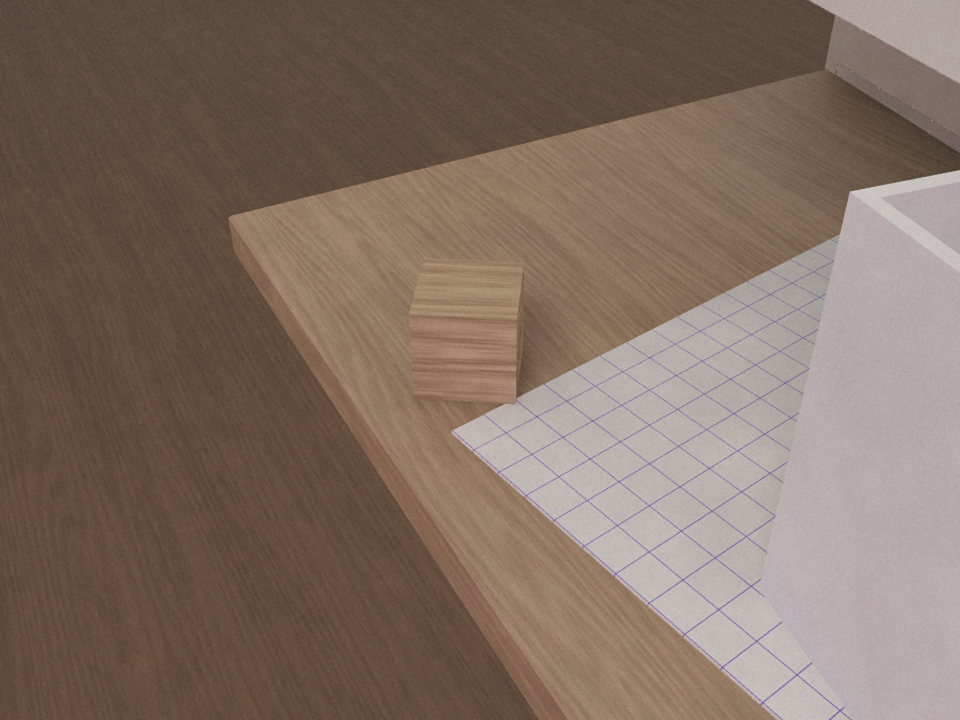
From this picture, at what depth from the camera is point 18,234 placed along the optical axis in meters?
1.952

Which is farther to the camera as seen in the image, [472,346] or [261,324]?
[261,324]

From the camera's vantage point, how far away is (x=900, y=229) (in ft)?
0.895

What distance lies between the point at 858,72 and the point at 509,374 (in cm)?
44.3

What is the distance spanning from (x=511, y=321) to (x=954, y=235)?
196 millimetres

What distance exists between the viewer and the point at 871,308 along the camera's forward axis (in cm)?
29.1

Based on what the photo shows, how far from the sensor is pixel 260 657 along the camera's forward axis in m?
1.174

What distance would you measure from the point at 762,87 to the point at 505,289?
16.15 inches

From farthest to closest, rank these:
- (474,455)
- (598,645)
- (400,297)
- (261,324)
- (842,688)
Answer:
(261,324) > (400,297) > (474,455) > (598,645) > (842,688)

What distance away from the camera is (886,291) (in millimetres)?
284

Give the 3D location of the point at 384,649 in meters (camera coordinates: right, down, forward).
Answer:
(-0.110, 0.334, 1.180)

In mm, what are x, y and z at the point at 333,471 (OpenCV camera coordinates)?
(-203, 155, 1419)

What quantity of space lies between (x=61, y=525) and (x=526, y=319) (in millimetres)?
1016

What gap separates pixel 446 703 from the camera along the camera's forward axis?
3.682 ft

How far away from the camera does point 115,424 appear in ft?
4.936

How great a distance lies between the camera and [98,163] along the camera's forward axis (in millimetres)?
2189

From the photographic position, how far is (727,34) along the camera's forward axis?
2.760 metres

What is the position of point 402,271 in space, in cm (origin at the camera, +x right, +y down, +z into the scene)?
(-4.4, -5.0, 57.9)

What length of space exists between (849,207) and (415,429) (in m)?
0.237

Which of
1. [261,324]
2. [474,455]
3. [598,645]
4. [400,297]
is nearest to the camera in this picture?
[598,645]

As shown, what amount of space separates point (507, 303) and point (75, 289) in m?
1.519

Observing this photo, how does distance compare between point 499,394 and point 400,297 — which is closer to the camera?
point 499,394

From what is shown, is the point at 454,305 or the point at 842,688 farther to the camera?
the point at 454,305
